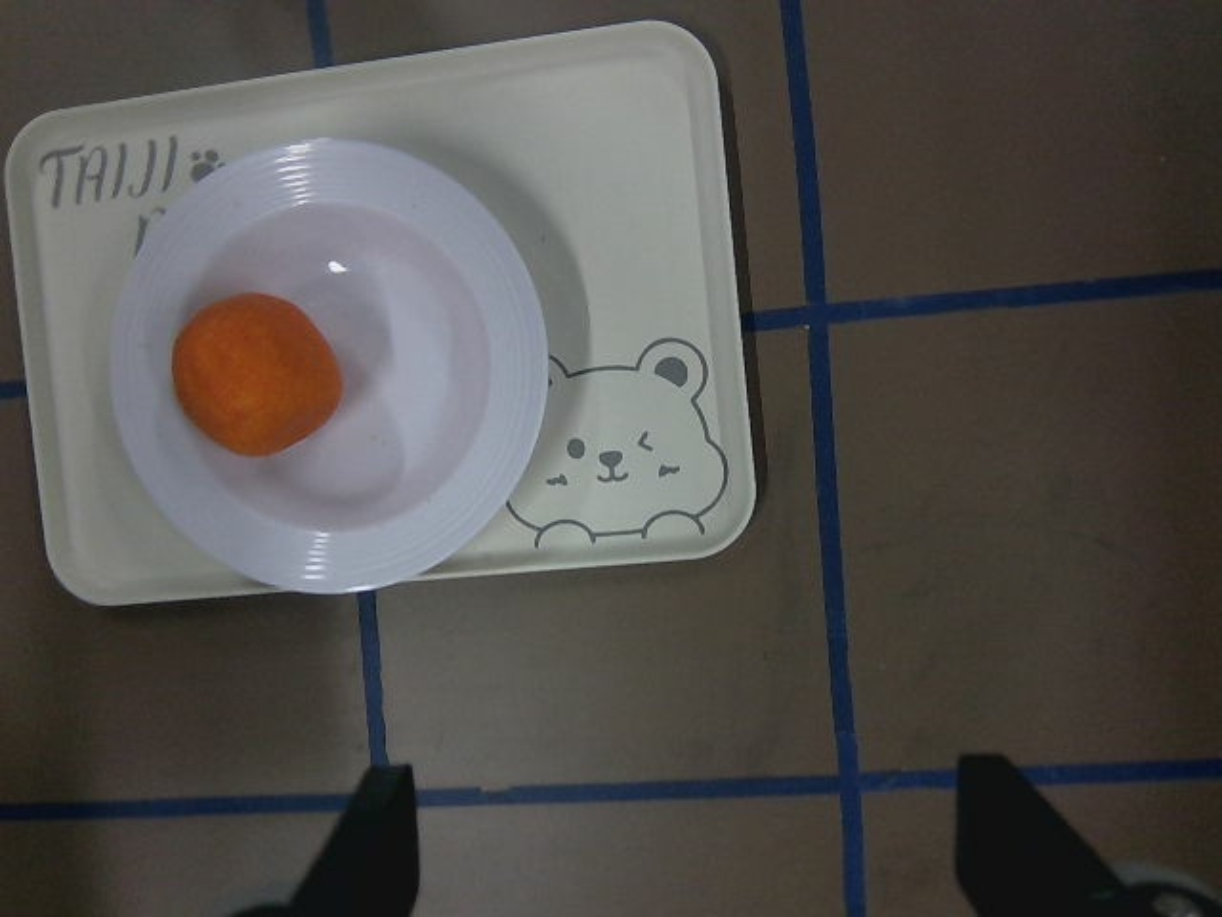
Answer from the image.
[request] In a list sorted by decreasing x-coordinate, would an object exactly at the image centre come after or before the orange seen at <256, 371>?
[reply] Before
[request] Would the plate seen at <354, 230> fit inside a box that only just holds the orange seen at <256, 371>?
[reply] No
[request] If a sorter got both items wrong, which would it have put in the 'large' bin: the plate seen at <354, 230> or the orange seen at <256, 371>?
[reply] The orange
